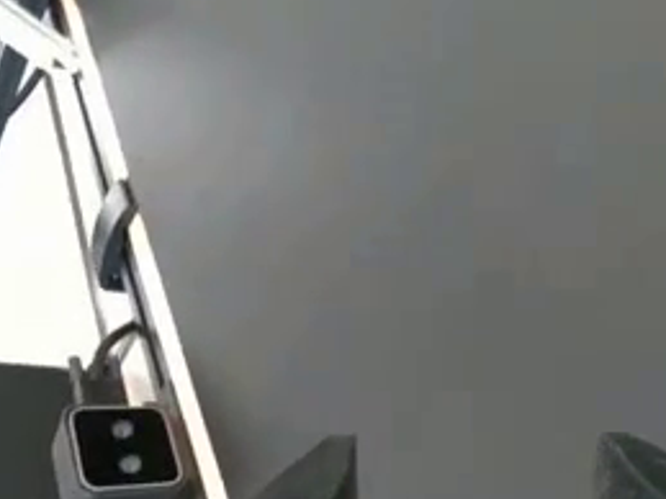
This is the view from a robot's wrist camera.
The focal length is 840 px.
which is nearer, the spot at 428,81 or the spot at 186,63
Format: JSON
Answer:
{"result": "spot at 428,81"}
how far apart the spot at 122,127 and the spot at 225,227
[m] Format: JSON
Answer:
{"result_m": 0.154}
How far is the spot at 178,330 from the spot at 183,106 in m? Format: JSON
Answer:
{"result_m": 0.113}
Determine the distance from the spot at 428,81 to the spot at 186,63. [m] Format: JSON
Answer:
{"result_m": 0.193}
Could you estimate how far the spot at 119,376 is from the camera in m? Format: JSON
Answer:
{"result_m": 0.398}
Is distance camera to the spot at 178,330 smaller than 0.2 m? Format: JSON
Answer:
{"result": false}
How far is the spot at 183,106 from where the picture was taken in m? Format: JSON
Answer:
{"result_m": 0.427}
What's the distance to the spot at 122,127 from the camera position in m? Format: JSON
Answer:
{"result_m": 0.495}
